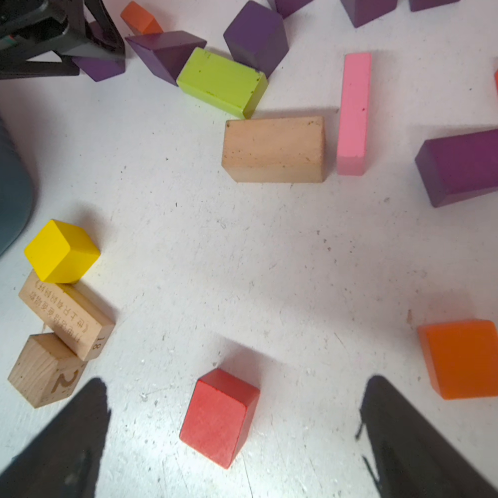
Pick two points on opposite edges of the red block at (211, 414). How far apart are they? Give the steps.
Physical size ≈ 3.3 cm
Endpoints: (188, 407), (249, 427)
Size in the image = √((249 − 188)² + (427 − 407)²) = 64 px
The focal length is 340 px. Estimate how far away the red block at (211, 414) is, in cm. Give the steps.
Distance = focal length × physical size / size in the image = 340 × 3.3 / 64 = 17.5 cm
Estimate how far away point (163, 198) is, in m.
0.250
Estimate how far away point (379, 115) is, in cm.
21.6
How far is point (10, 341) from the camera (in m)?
0.262
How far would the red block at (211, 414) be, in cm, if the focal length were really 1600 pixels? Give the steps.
Distance = focal length × physical size / size in the image = 1600 × 3.3 / 64 = 82.5 cm
